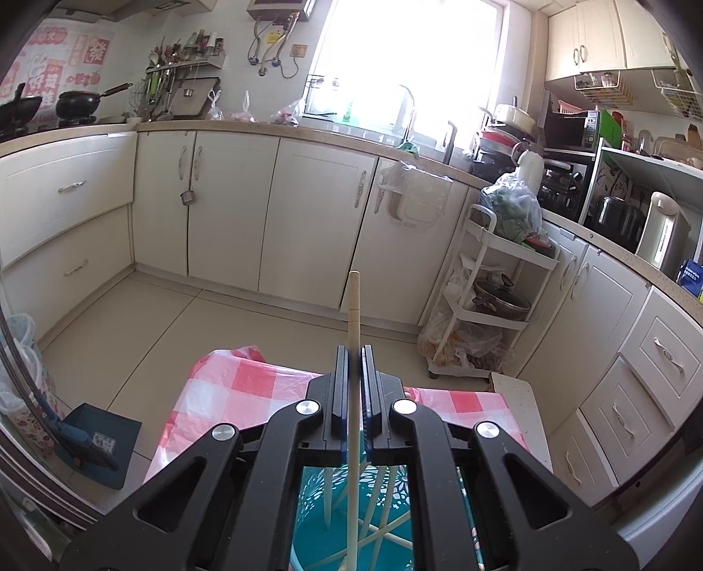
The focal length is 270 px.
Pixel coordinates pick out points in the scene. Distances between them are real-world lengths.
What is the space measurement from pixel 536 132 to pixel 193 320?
76.31 inches

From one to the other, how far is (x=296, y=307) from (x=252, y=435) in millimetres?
1154

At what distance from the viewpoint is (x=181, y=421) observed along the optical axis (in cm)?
24.4

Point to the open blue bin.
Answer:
(390, 504)

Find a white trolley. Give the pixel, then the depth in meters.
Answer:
(483,307), 0.905 meters

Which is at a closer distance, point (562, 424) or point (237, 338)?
point (562, 424)

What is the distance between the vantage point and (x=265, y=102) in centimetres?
120.6

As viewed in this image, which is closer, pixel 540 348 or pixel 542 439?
pixel 542 439

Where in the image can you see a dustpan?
(101, 444)

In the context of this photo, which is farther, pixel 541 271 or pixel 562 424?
pixel 541 271

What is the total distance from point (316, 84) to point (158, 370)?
1606 millimetres

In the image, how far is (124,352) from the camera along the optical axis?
716 mm

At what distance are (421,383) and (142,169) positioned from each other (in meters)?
1.531

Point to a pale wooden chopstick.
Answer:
(353, 307)

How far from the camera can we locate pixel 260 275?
1.131 m

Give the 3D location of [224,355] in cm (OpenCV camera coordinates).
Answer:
(-18.3, 10.3, 35.9)

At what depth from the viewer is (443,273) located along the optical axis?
3.598 feet

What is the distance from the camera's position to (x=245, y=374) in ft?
1.124

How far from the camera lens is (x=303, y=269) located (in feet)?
3.651

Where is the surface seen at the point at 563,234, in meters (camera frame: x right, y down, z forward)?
(0.829, -0.196, 0.791)

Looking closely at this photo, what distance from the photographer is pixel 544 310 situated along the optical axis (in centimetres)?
85.2
